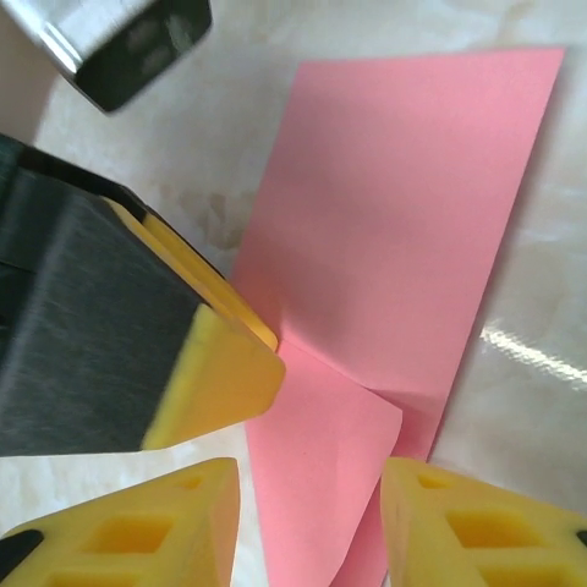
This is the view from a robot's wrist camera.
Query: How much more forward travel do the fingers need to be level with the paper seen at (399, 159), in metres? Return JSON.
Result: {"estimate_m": 0.084}
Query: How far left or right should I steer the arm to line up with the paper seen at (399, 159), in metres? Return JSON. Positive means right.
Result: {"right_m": 0.028}
